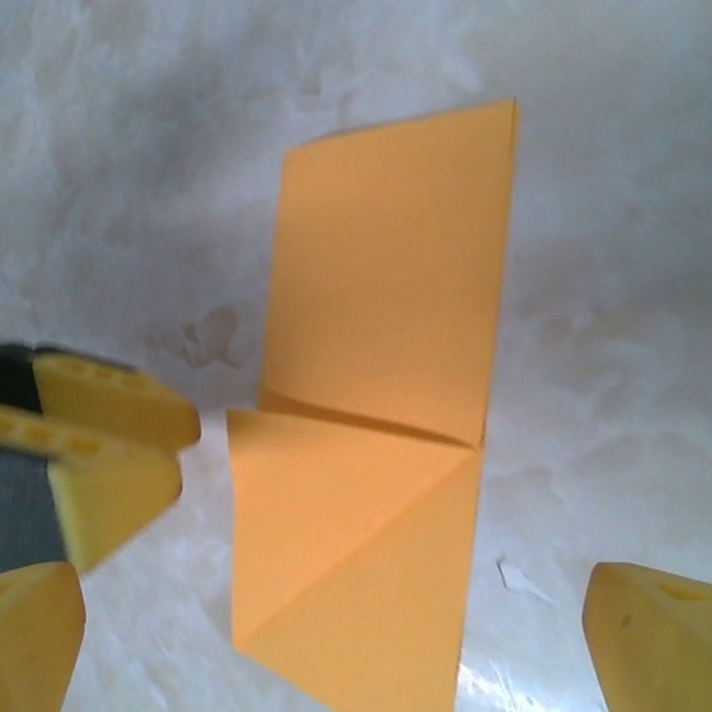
Query: The gripper needs to line up with the orange paper at (x=356, y=461); what side-to-side move does that take?
Result: It comes to 0.8 cm to the right.
Query: Along the approach axis, how far is the orange paper at (x=356, y=461) ahead of the jaws?
Result: It's 9.8 cm.
